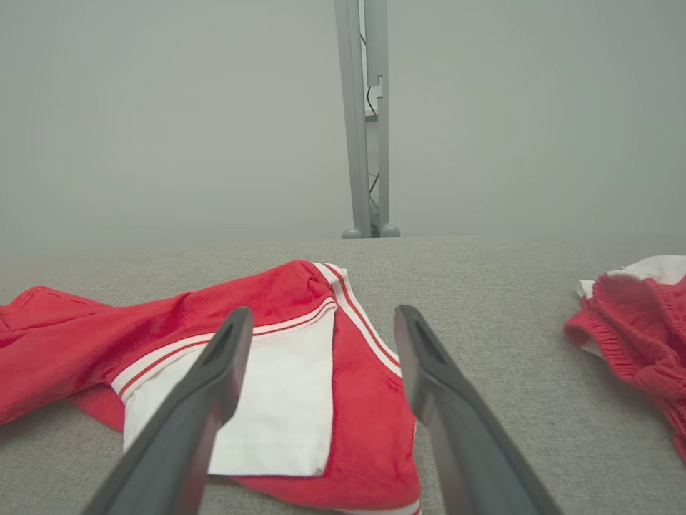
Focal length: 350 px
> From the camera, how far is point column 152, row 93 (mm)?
Somewhere near 619 millimetres.
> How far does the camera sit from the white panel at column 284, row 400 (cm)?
The camera is 18.5 centimetres from the white panel at column 284, row 400.
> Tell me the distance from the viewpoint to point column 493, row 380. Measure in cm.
About 22.1 centimetres from the camera.
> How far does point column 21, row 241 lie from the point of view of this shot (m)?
I'd say 0.784 metres.
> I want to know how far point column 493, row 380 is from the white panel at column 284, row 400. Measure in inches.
approx 5.2 inches
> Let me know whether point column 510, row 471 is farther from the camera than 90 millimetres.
no
